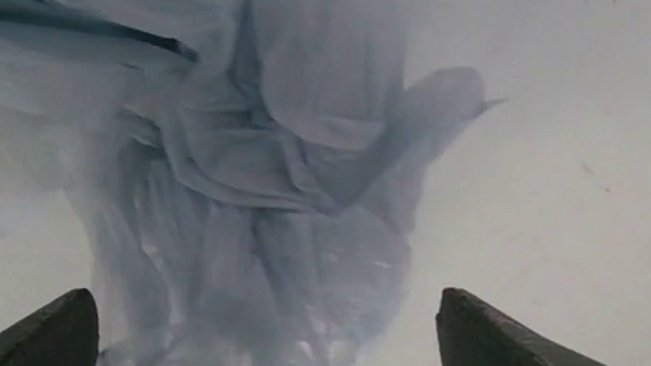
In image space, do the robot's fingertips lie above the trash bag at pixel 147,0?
No

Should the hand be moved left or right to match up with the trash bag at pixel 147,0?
Left

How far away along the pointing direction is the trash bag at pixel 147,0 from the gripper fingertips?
7.2 cm

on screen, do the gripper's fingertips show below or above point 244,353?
Above

